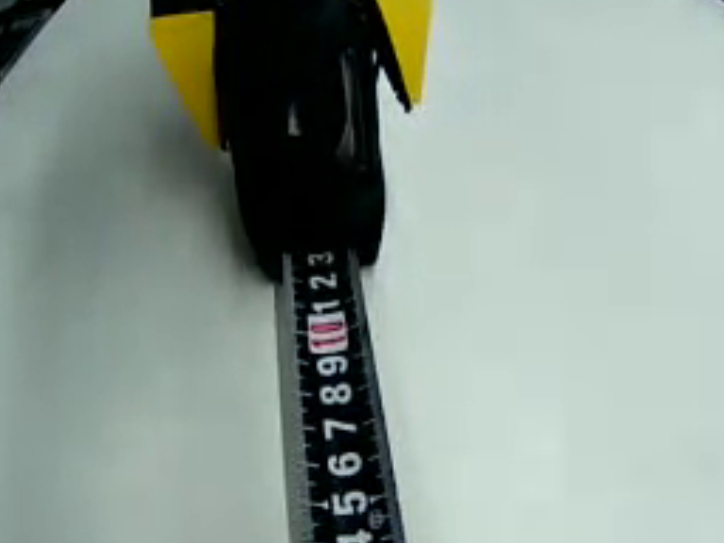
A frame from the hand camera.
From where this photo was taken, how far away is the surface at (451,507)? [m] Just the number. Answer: 0.137
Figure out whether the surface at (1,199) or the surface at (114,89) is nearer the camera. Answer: surface at (1,199)
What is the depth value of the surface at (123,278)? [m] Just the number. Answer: 0.201
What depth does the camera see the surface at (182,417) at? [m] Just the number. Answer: 0.160
